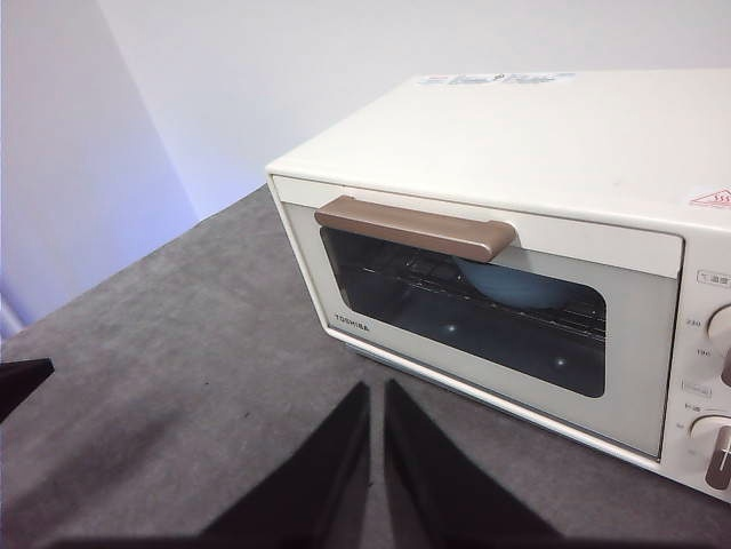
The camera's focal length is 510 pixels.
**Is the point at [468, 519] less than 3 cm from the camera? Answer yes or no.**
no

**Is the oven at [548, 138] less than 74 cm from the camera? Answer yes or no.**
yes

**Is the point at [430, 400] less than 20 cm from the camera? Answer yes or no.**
no

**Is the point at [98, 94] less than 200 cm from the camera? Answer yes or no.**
yes

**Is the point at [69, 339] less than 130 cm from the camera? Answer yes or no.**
yes

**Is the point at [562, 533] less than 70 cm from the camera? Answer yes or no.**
yes

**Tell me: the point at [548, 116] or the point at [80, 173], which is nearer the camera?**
the point at [548, 116]

